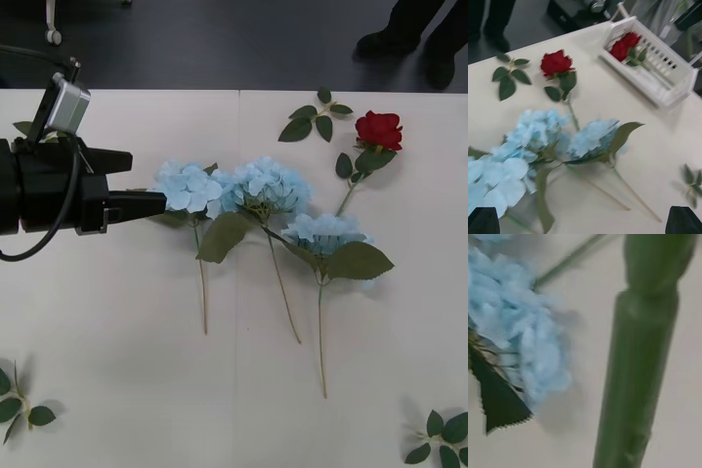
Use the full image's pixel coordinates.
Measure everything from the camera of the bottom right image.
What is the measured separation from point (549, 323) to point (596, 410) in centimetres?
9.1

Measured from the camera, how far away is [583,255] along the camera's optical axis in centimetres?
39.4

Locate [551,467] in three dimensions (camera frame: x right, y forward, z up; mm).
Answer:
(-30, 423, -106)

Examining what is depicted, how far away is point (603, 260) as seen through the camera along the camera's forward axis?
1.272ft

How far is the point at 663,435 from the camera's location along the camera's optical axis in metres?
0.382

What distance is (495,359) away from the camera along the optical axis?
38.0 cm

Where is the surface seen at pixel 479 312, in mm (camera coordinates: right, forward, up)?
(-81, 339, 30)

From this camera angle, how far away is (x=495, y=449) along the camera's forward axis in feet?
1.454

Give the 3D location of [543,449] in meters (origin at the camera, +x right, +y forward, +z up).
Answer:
(-0.038, 0.425, -0.091)

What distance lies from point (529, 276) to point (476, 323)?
0.309ft

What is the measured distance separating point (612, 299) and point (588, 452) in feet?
0.460

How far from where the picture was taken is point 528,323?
357mm

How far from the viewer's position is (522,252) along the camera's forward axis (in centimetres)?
41.6

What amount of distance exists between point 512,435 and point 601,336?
0.433 feet

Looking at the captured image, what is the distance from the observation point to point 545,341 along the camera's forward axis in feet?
1.217

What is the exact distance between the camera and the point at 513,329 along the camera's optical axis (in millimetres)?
352
